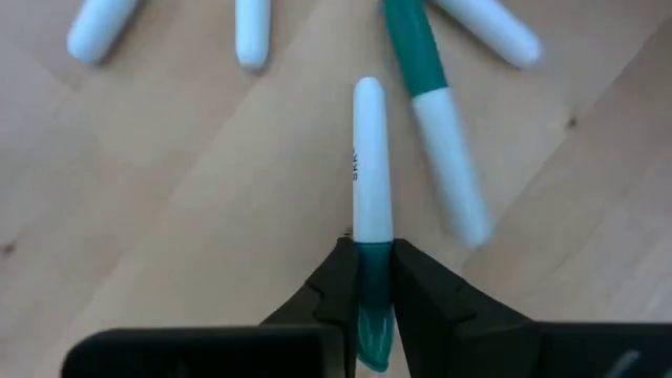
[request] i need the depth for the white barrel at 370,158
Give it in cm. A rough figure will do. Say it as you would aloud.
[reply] Ten centimetres
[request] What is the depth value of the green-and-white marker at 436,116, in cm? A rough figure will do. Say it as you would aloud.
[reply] Ten centimetres
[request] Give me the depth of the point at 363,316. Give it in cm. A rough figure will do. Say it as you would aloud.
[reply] Nine centimetres
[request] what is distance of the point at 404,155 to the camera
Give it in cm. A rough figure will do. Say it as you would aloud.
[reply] Eleven centimetres
